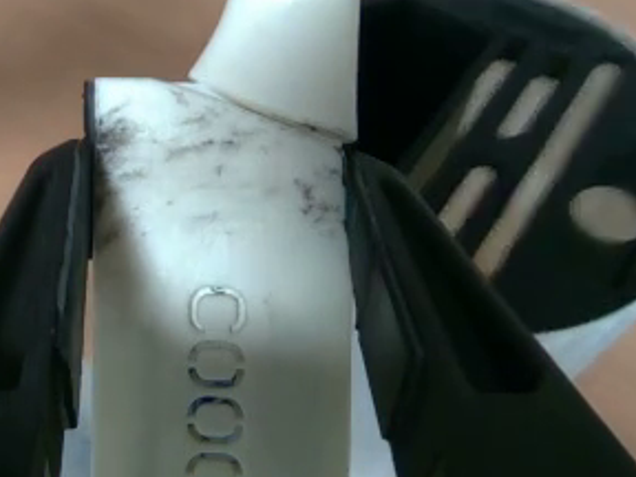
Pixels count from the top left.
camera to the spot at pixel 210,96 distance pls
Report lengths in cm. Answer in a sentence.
Looking through the camera, the spot at pixel 210,96 is about 14.6 centimetres away.
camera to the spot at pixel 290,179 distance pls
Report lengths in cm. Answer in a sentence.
Looking through the camera, the spot at pixel 290,179 is about 14.5 centimetres away.
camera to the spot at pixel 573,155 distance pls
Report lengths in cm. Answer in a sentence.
Looking through the camera, the spot at pixel 573,155 is about 25.4 centimetres away.
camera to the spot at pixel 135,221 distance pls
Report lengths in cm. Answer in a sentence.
Looking through the camera, the spot at pixel 135,221 is about 13.7 centimetres away.
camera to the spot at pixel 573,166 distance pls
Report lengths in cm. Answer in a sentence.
Looking through the camera, the spot at pixel 573,166 is about 25.3 centimetres away.
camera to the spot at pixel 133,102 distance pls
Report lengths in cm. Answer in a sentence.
Looking through the camera, the spot at pixel 133,102 is about 14.4 centimetres away.
